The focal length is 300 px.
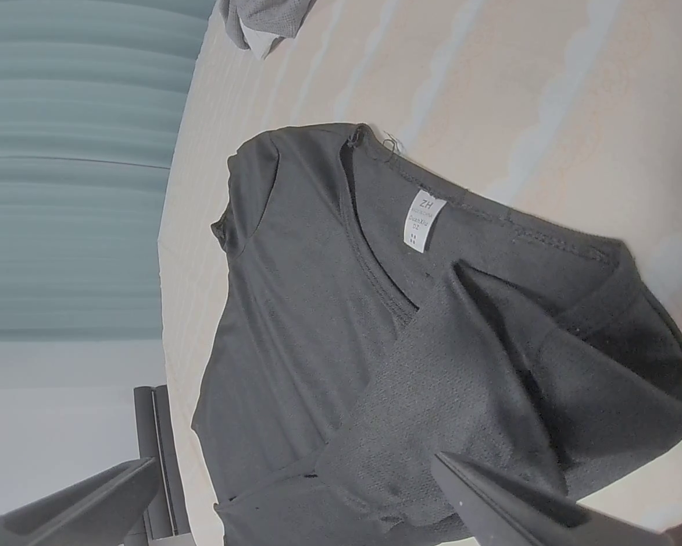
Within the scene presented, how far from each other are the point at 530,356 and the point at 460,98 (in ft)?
0.445

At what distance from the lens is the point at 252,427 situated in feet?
1.048

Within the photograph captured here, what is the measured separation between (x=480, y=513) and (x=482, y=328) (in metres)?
0.083

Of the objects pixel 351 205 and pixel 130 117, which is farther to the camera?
pixel 130 117

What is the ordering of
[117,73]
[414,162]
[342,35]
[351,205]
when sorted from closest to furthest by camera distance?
[414,162] < [351,205] < [342,35] < [117,73]

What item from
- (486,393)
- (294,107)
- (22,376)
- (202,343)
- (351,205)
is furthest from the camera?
(22,376)

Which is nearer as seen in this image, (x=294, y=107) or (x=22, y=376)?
(x=294, y=107)

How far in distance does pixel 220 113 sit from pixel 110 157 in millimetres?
1184

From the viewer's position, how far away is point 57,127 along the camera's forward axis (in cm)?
99.6

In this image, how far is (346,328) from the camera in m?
0.210

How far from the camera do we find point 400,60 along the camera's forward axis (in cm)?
18.9

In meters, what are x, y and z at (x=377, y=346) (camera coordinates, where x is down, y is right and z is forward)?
(0.045, 0.023, 0.184)

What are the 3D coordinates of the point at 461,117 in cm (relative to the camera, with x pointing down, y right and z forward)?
(-8.5, 6.8, 15.6)

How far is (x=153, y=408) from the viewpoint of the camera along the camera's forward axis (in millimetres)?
1834

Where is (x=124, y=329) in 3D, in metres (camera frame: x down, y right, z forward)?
(0.432, -1.778, 2.056)

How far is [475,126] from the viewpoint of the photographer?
150 mm

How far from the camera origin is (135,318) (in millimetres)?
2044

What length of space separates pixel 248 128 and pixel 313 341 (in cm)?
32.2

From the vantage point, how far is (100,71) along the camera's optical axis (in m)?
0.966

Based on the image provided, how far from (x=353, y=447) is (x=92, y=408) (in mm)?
2461

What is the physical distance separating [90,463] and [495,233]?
8.153ft

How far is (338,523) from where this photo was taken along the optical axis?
0.603ft

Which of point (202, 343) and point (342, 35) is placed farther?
point (202, 343)
